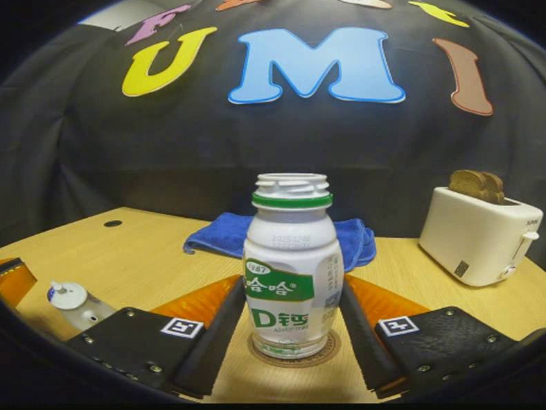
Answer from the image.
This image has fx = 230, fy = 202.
Based on the image, is the bottle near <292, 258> more than 90 mm across?
No.
Direction in the image for moving the bottle to the round coaster near <313, 360>? Answer up or down.
Down.
